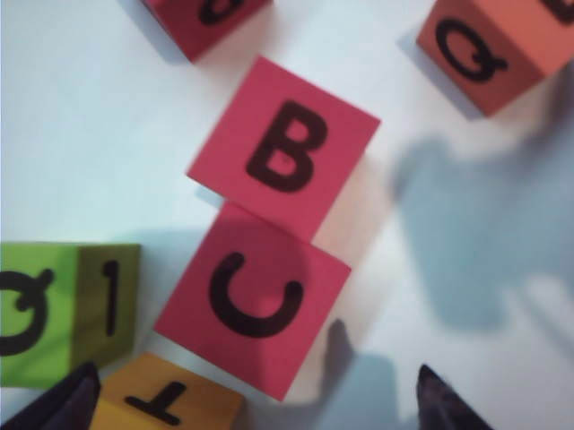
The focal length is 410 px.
Q1. To touch the orange cube at (x=497, y=47) and then the lime green block at (x=66, y=293), should the gripper travel to the right or left?
A1. Left

Q2. If we want the orange cube at (x=497, y=47) and the pink-red block at (x=249, y=304) less likely to touch, which way should the orange cube at (x=497, y=47) be nudged sideways in the picture, right or left?
A2. Right

Q3. If the lime green block at (x=66, y=293) were pushed directly away from the pink-red block at (x=249, y=304), would it move to the left or right in the image?
A3. Left

Q4. With a gradient filter shading the upper part of the frame, which of the pink-red block at (x=249, y=304) or the orange cube at (x=497, y=47) receives heavier shading?
A4. The orange cube

